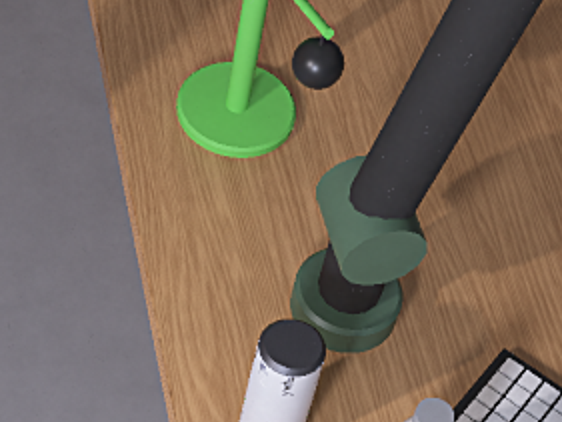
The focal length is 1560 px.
### From where this photo was taken, how far away is the spot at pixel (167,367), in metres?
1.33 meters

### Which has more distance from the camera: the spot at pixel (225,99) or the ball near (317,63)?
The spot at pixel (225,99)

### What's the distance to the spot at pixel (303,211) from the camera position, in metres?
1.45 meters

### Determine whether the spot at pixel (499,359) or the spot at pixel (135,25) is closer to the camera.
The spot at pixel (499,359)

### I'm checking: the spot at pixel (365,101) further than 0.7 meters from the camera?
Yes

### From the camera, how far is the spot at pixel (443,243), in metres?
1.45 meters

### From the spot at pixel (499,359), how far is the spot at pixel (135,25), in metres?
0.50 meters

